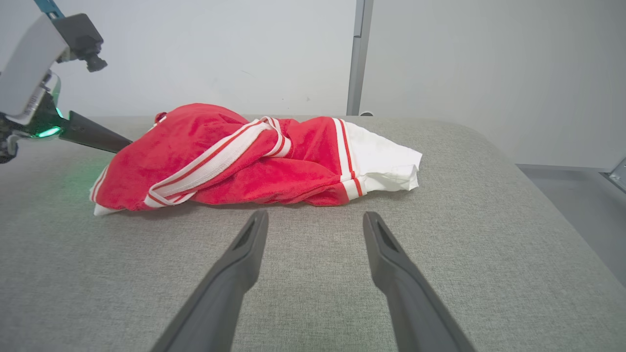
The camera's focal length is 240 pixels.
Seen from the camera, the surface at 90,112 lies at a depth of 626 mm.
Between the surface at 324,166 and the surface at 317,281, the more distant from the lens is the surface at 324,166.
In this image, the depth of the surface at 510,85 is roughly 661 mm.
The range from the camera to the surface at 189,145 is 224 mm.
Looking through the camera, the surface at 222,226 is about 232 mm away.
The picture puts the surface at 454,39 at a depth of 588 mm.
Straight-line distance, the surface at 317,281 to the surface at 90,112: 777 mm.
